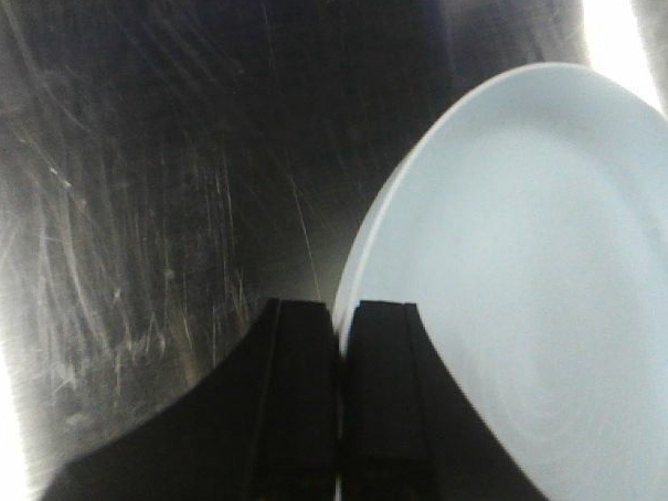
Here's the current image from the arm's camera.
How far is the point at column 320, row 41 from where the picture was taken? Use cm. Depth: 27.7 cm.
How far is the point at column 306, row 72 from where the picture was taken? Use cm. Depth: 27.3 cm.
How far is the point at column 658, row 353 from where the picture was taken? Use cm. Depth: 19.7 cm.
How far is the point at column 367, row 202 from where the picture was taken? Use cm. Depth: 26.1 cm.
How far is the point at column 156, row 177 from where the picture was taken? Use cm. Depth: 25.1 cm.
